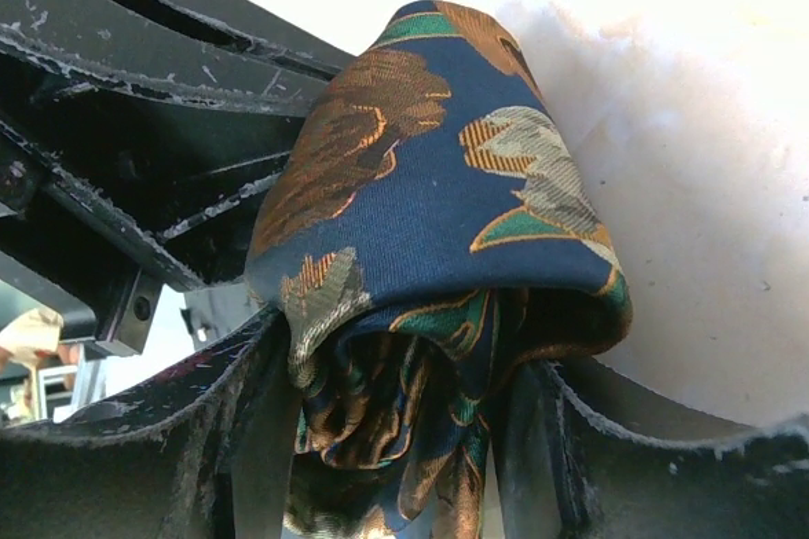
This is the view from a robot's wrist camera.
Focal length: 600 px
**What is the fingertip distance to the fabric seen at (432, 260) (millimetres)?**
65 millimetres.

